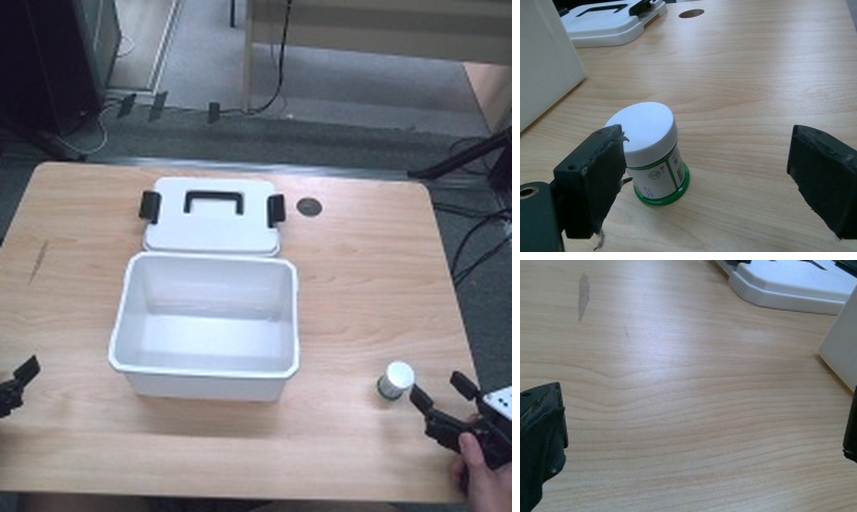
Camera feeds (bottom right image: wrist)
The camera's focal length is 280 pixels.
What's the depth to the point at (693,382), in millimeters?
It's about 207mm away.
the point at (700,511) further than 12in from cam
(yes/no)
no
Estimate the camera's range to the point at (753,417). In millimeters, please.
195mm.
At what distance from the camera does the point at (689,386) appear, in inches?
I'd say 8.0in.
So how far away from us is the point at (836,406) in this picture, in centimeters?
Roughly 23.4cm.
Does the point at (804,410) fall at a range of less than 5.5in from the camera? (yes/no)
no
